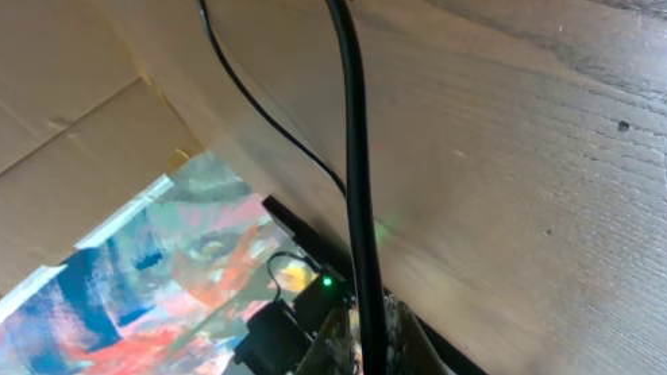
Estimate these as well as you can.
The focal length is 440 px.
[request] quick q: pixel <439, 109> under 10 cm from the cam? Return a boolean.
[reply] False
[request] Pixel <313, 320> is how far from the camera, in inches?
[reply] 21.7 in.
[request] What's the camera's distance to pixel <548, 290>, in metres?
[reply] It's roughly 0.202 m from the lens.
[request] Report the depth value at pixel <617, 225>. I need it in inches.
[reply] Estimated at 5.3 in.
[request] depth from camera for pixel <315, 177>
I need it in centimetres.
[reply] I'd estimate 39.3 cm.
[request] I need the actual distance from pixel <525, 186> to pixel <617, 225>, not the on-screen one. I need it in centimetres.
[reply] I get 3.3 cm.
